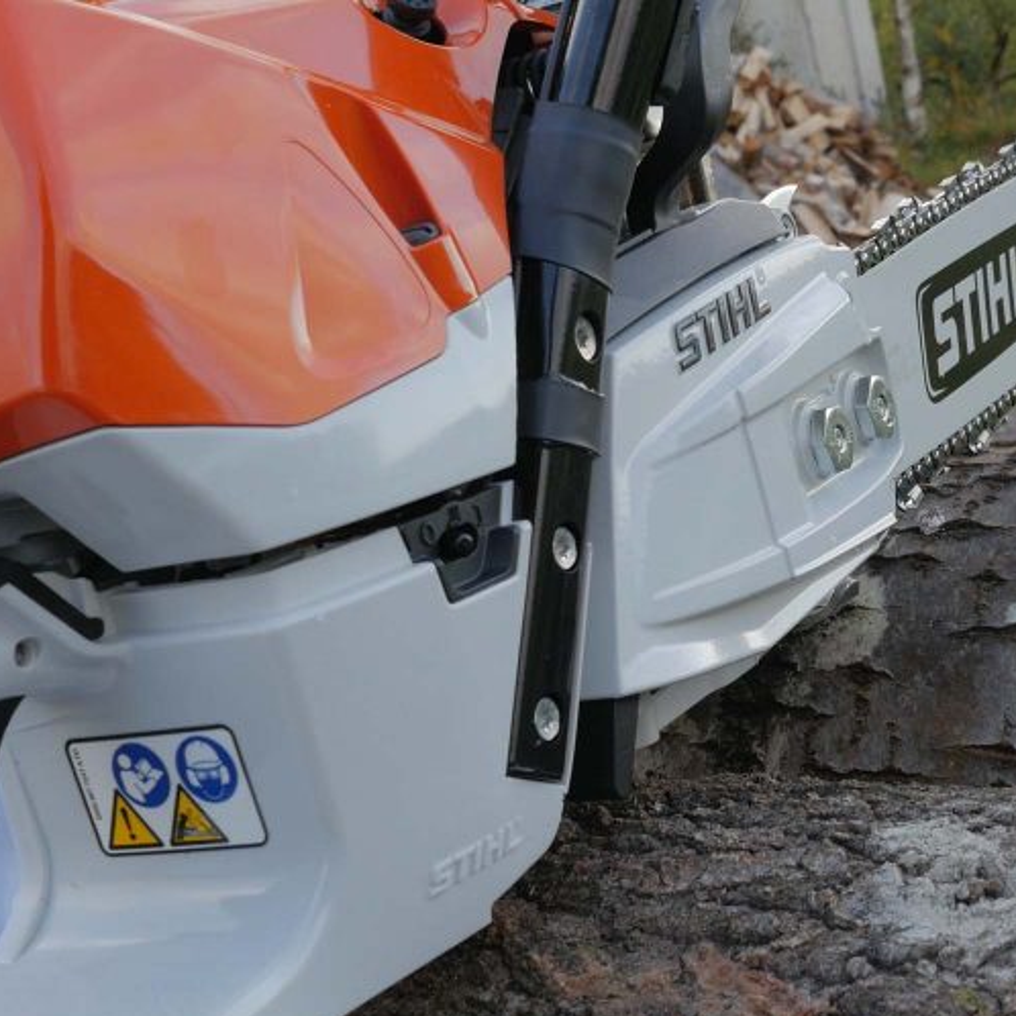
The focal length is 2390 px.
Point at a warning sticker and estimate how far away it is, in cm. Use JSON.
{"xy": [168, 790], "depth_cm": 59.6}
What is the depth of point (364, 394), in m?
0.590
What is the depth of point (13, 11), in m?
0.558
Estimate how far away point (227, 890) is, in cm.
59.9
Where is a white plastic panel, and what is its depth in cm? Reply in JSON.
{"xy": [731, 482], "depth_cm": 71.1}
